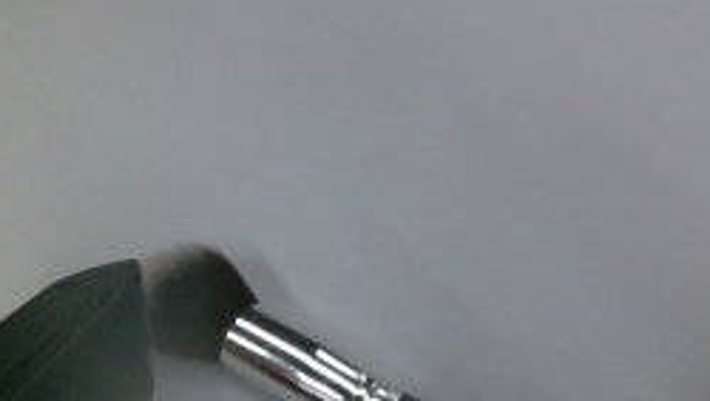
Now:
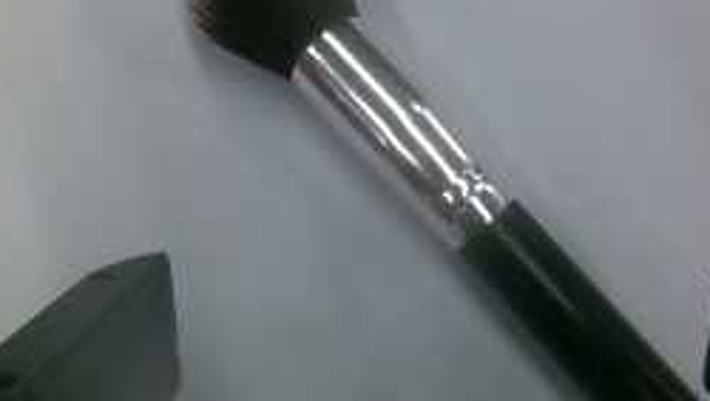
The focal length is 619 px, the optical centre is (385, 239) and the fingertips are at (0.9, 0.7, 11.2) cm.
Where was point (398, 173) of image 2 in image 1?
out of view
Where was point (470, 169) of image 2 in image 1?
[365, 381]
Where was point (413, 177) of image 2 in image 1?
out of view
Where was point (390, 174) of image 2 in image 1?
out of view
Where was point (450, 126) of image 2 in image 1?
[343, 357]
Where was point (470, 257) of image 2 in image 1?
out of view
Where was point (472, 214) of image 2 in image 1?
out of view
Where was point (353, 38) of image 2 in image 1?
[257, 317]
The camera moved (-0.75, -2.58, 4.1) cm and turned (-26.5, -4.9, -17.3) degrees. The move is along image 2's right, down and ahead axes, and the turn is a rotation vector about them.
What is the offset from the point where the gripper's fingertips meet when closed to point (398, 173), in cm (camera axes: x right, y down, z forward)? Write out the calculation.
Same point in image 1: out of view, so can't triangulate
Depth by eye ≈ 12.8 cm
Right of the camera = (x - centre x) · depth / focal length = (398 - 385) · 12.8 / 619 = 0.3 cm
Down from the camera = (y - centre y) · depth / focal length = (173 - 239) · 12.8 / 619 = -1.4 cm
Offset = (right, down, depth) - fingertips = (0.3, -1.4, 12.8) - (0.9, 0.7, 11.2) = (-0.6, -2.1, 1.6) cm
Between the fingers? no
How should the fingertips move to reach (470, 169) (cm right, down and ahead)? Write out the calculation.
Same point in image 1: (365, 381)
Lens distortion: small
Corrected for the turn = (365, 381) rotated by (26.5, 4.9, 17.3) degrees = (420, 89)
Disparity in y = 89 - 169 = -80 px
Pixels from centre = 89 - 239 = -150 px
Depth = (focal length · move down - pixels from centre · move ahead) / disparity = (619 · (-2.58) - (-150) · 4.1) / (-80) = (-1597.02 - (-615)) / (-80) = -982.02 / (-80) = 12.3 cm
Right of the camera = (x - centre x) · depth / focal length = (470 - 385) · 12.3 / 619 = 1.7 cm
Down from the camera = (y - centre y) · depth / focal length = (169 - 239) · 12.3 / 619 = -1.4 cm
Offset = (right, down, depth) - fingertips = (1.7, -1.4, 12.3) - (0.9, 0.7, 11.2) = (0.8, -2.1, 1.1) cm
Between the fingers? no
